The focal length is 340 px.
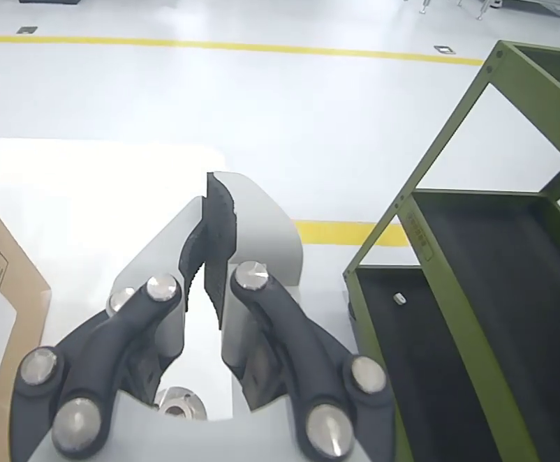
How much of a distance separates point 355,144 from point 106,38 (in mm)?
1697

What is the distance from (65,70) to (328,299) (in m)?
1.814

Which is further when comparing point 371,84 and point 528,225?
point 371,84

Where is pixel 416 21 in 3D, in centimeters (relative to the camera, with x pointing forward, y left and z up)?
(275.9, -112.1, 170.3)

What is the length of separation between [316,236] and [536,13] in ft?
13.064

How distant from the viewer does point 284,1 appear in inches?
104.49

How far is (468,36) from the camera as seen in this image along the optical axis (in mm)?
2738

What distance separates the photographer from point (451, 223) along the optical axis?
779 millimetres

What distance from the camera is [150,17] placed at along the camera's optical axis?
2.142 meters

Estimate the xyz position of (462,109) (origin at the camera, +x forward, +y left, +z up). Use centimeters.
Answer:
(61.7, -31.5, 21.1)

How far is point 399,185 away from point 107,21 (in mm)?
2171

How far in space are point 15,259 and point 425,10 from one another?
3.660m

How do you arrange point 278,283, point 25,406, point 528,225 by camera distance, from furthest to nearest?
1. point 528,225
2. point 278,283
3. point 25,406

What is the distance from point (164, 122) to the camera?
148.3cm

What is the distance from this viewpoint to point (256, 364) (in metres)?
0.090

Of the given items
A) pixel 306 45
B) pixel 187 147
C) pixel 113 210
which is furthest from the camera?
pixel 306 45

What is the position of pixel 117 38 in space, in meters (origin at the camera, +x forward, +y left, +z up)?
(1.903, 1.038, 1.244)

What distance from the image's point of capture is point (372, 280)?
1006 millimetres

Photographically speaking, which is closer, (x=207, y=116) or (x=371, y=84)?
(x=207, y=116)

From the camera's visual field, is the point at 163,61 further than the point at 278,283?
Yes

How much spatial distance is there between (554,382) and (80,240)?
0.757 meters

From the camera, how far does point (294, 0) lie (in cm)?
268.0

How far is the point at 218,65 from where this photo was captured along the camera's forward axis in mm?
1871
